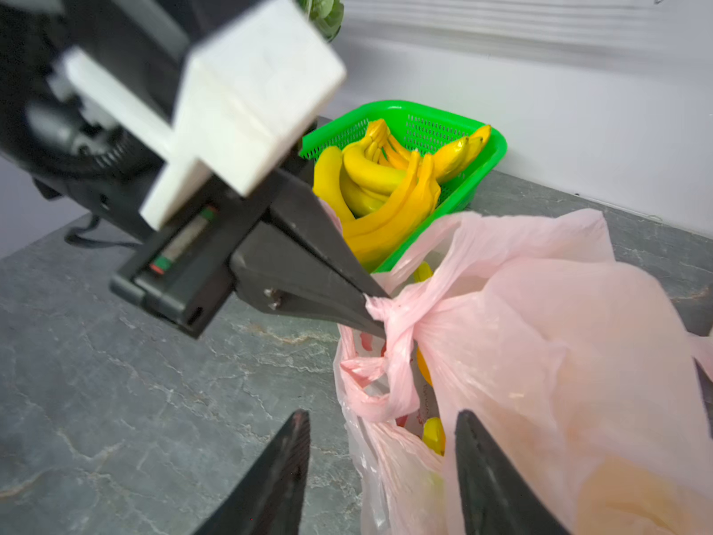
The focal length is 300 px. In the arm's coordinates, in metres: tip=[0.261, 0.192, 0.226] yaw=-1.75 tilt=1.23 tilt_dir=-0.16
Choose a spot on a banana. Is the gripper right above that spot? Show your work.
Banana: pixel (328, 166)
Spot straight below the gripper: (395, 517)
Offset right in the image ~ -0.078 m
Offset up in the image ~ 0.336 m
Image right, in the arm's axes = (cos(yaw), sin(yaw)) = (cos(-1.75), sin(-1.75)) = (-0.178, -0.984)
Image up, in the arm's axes = (-sin(yaw), cos(yaw)) = (0.984, -0.178)
Move = offset right * image right + offset up * image up = -0.078 * (-0.178, -0.984) + 0.336 * (0.984, -0.178) = (0.345, 0.017) m
New position = tip + move = (0.261, 0.192) + (0.345, 0.017) = (0.606, 0.209) m
Distance to move = sqrt(0.345**2 + 0.017**2) = 0.345 m
Lined up (within 0.02 m)? 0.345 >= 0.02, so no
